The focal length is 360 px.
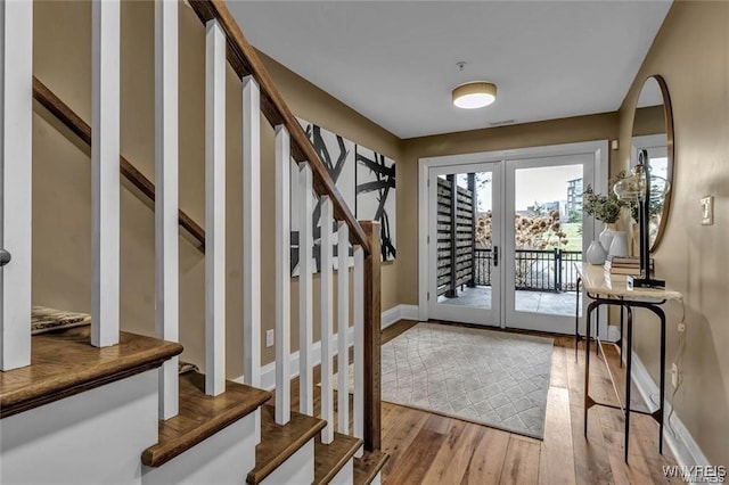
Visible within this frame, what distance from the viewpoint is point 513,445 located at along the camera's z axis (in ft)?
6.49

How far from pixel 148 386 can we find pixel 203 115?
1.88 meters

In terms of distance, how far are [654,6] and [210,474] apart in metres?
3.01

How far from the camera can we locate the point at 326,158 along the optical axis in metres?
3.19

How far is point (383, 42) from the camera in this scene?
2.45 meters

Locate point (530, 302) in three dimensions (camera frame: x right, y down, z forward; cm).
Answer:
(193, 70, 420)

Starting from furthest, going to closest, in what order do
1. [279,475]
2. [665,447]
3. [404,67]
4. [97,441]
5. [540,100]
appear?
[540,100] → [404,67] → [665,447] → [279,475] → [97,441]

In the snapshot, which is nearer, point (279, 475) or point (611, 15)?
point (279, 475)

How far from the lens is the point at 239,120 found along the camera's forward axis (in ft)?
7.74

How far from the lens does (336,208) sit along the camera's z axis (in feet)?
4.50

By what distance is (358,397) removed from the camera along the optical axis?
5.05 feet

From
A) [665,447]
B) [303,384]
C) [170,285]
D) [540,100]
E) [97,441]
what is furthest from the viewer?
[540,100]

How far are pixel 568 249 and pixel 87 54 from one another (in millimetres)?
4301

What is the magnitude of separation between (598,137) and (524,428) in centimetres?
316

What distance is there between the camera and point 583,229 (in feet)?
12.8

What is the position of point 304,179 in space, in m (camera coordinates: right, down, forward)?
(-0.20, -0.22, 1.23)

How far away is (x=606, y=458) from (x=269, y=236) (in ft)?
7.74

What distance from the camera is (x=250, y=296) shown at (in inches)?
39.9

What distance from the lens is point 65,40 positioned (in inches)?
61.2

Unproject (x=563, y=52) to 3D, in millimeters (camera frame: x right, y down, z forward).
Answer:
(1417, -1352, 2574)

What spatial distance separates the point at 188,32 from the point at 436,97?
2.13 meters

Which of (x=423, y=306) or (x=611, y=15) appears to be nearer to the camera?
(x=611, y=15)

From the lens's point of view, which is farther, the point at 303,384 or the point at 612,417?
the point at 612,417
